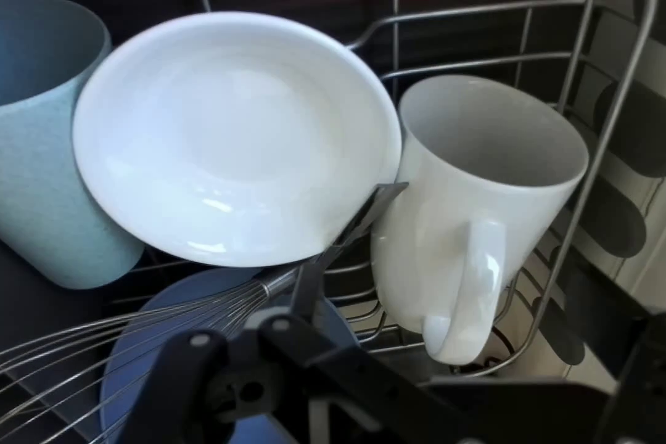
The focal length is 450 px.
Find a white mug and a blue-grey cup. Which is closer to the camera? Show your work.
White mug: at (471, 210), depth ≈ 20.0 cm
Blue-grey cup: at (20, 124), depth ≈ 16.1 cm
Comparison: 16.1 < 20.0
Answer: blue-grey cup
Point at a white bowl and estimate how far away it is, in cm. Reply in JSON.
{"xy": [237, 137], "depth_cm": 21.4}
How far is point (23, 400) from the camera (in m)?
0.23
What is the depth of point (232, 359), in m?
0.11
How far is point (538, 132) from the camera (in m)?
0.24
